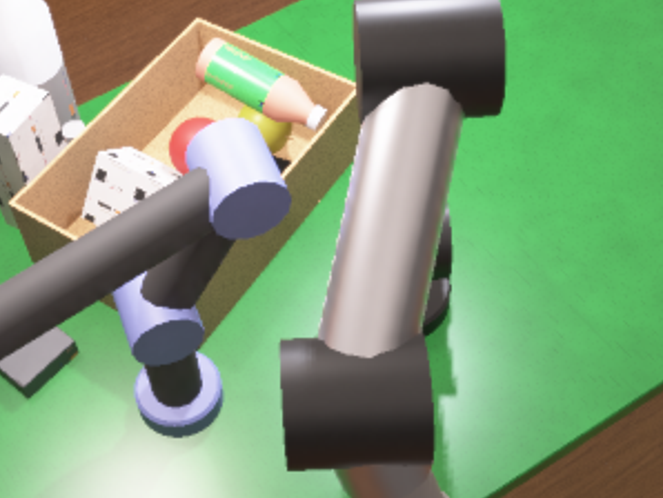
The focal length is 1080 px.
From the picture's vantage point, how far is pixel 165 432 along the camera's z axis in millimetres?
1190

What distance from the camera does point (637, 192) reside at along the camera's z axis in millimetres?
1399

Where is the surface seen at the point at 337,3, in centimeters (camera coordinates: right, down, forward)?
(0.8, -37.3, 163.4)

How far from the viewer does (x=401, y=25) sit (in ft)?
2.609

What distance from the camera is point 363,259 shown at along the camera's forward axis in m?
0.788

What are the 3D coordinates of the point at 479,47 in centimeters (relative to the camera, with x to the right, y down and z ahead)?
(10.7, -14.7, 79.3)

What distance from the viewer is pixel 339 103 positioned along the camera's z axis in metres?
1.400

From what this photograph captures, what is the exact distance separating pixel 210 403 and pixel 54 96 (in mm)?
460

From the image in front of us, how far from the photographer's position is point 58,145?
4.286 ft

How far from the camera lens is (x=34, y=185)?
4.189ft

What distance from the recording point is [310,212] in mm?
1388

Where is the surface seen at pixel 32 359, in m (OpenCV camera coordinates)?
(-0.348, 0.129, 1.232)

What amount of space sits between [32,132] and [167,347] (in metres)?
0.353

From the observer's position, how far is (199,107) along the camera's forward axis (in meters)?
1.505

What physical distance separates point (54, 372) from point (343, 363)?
582mm
